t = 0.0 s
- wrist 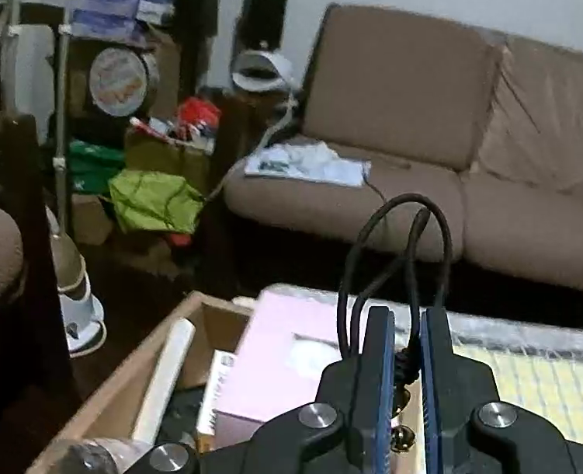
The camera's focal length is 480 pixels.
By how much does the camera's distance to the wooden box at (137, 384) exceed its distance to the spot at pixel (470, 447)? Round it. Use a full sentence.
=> Behind the spot at pixel (470, 447), at a greater camera distance, sits the wooden box at (137, 384), by 30 centimetres.
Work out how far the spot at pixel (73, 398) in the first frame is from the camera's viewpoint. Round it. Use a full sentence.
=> In camera coordinates, the spot at pixel (73, 398) in the first frame has a depth of 97 centimetres.
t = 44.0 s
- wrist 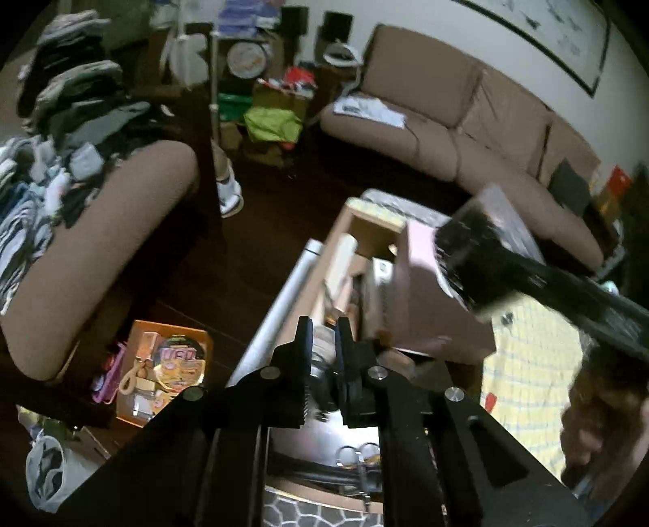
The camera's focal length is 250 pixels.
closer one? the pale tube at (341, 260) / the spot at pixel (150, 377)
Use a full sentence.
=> From the camera's viewpoint, the closer of the pale tube at (341, 260) and the spot at pixel (150, 377) is the pale tube at (341, 260).
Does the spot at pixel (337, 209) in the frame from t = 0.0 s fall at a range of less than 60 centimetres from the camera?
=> No.
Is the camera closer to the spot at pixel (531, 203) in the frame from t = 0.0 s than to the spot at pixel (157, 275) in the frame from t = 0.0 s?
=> Yes.
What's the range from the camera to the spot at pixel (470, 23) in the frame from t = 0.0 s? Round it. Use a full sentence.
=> The distance between the lens and the spot at pixel (470, 23) in the frame from t = 0.0 s is 161 centimetres.
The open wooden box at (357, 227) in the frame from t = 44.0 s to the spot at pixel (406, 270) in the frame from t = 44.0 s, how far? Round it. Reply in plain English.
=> Straight-line distance, the open wooden box at (357, 227) in the frame from t = 44.0 s to the spot at pixel (406, 270) in the frame from t = 44.0 s: 13 centimetres.
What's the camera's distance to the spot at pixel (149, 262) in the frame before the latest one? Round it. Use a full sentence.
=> The spot at pixel (149, 262) in the frame before the latest one has a depth from the camera of 146 centimetres.
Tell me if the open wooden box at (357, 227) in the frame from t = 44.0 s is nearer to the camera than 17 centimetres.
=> No.
